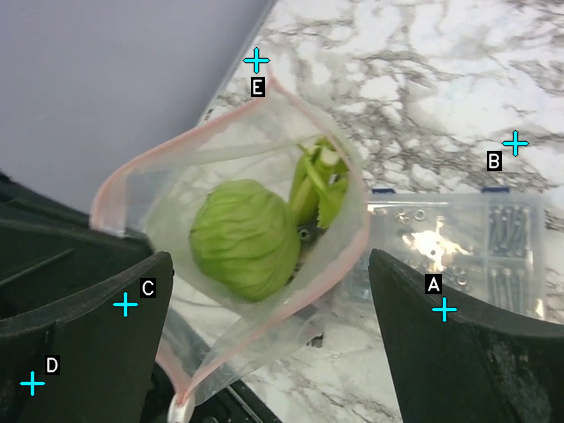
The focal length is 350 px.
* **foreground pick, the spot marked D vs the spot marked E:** The spot marked D
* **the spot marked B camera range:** 39.7 centimeters
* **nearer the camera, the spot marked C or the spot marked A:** The spot marked A
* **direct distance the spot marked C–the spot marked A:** 8.9 centimeters
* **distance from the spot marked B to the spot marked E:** 42.0 centimeters
